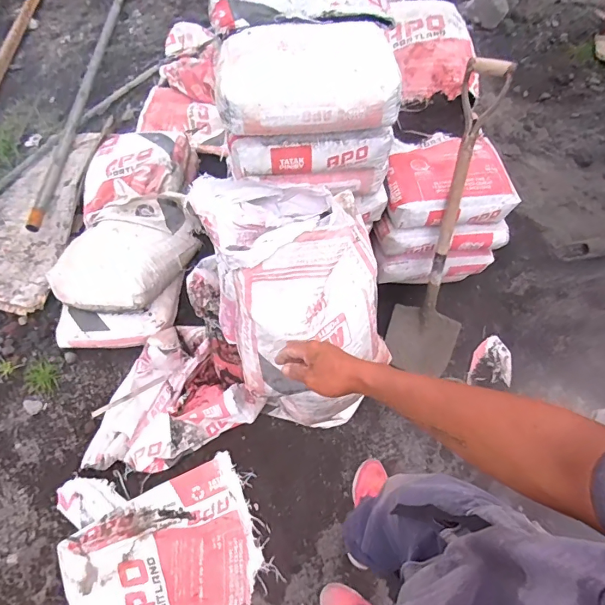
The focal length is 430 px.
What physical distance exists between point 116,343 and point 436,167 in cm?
110.6

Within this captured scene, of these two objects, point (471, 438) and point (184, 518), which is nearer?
point (471, 438)

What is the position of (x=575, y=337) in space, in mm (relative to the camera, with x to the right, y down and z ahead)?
(851, 110, 1336)

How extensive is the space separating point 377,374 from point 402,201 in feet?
2.42

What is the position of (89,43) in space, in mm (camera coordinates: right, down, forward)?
(-1005, -1218, 2017)

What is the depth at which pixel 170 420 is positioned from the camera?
128.1 cm

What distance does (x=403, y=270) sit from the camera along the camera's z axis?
50.87 inches

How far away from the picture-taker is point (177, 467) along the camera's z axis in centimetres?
127.3

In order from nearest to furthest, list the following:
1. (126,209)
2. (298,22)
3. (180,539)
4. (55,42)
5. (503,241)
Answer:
(298,22) → (180,539) → (503,241) → (126,209) → (55,42)

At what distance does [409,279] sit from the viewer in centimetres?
130.2

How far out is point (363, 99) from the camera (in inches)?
33.49

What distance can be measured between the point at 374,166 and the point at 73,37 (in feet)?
6.05

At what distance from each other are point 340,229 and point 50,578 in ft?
3.94

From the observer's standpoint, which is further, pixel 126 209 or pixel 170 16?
pixel 170 16

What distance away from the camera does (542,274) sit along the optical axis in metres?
1.42

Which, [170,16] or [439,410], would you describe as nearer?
[439,410]

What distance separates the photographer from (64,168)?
5.393 ft

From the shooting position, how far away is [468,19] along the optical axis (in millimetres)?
2018

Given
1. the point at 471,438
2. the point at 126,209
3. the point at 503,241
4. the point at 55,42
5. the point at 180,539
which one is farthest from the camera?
the point at 55,42

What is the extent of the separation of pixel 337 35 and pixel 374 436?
1.04 metres

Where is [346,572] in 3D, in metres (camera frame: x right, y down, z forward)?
(0.117, 0.713, 1.130)

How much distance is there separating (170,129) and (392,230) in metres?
1.07

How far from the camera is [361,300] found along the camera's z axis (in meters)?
1.01
